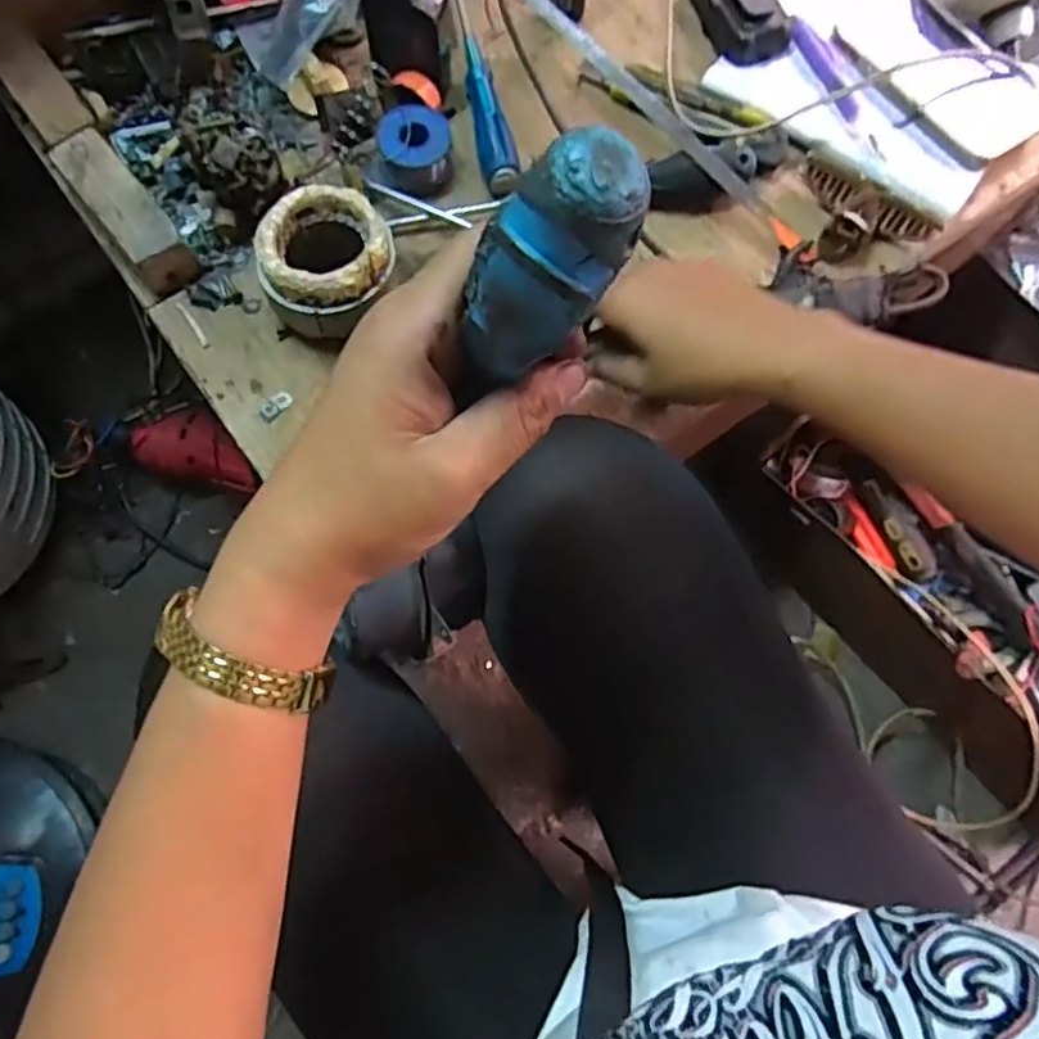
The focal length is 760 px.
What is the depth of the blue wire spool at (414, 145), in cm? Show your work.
Endpoints: (414, 103), (414, 196)
Physical span ≈ 6.9 cm
Apparent span = 196 − 103 = 93 px
Depth = focal length × physical span ÷ apparent span = 760 × 6.9 ÷ 93 = 56.4 cm
